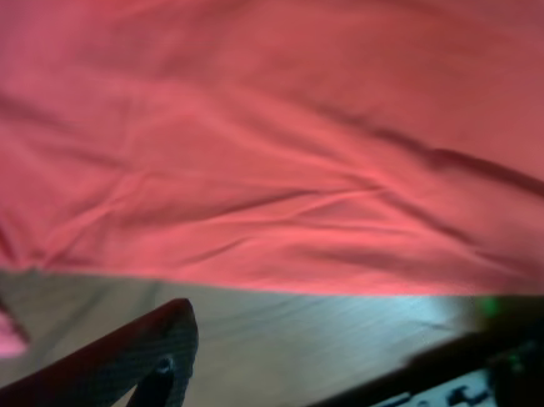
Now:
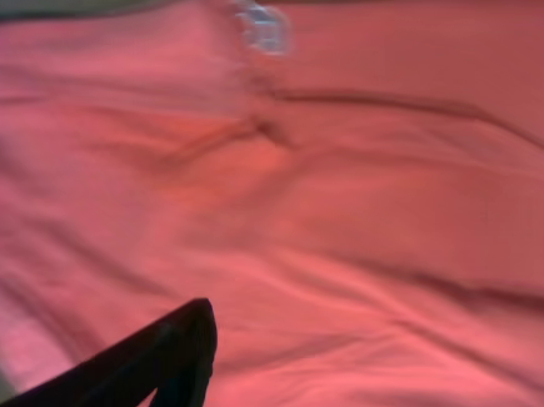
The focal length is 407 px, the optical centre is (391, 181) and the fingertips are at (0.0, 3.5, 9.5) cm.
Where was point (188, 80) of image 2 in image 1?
out of view
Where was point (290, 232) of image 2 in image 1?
[243, 65]
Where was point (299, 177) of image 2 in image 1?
out of view
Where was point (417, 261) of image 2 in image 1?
[381, 113]
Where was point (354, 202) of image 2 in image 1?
[326, 39]
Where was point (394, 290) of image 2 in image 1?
[352, 142]
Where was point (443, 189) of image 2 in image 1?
[425, 38]
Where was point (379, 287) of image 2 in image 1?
[336, 138]
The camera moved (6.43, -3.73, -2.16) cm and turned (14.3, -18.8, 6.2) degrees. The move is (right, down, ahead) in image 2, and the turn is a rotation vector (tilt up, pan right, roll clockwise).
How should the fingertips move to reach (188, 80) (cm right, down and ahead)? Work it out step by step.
Match in image 1: out of view, so can't triangulate
Estimated depth ≈ 28.7 cm
Right of the camera ≈ -14.5 cm
Down from the camera ≈ -7.2 cm
From the fingertips = (right, down, depth) − fingertips = (-14.5, -7.2, 28.7) − (0.0, 3.5, 9.5) = (-14.5, -10.7, 19.2) cm
Between the fingers? no
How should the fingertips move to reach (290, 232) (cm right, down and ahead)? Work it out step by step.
Match in image 1: (243, 65)
Lens distortion: small
Without the rotation = (243, 65) rotated by (-14.3, 18.8, -6.2) degrees = (380, 182)
Parallax in x = 380 − 290 = 90 px
Pixels from centre = 380 − 391 = -11 px
Depth = (focal length × move right − pixels from centre × move ahead) / parallax = (407 × 6.43 − (-11) × (-2.16)) / 90 = (2617.01 − 23.76) / 90 = 2593.25 / 90 = 28.8 cm
Right of the camera = (x − centre x) × depth / focal length = (290 − 391) × 28.8 / 407 = -7.1 cm
Down from the camera = (y − centre y) × depth / focal length = (232 − 181) × 28.8 / 407 = 3.6 cm
From the fingertips = (right, down, depth) − fingertips = (-7.1, 3.6, 28.8) − (0.0, 3.5, 9.5) = (-7.1, 0.1, 19.3) cm
Between the fingers? no
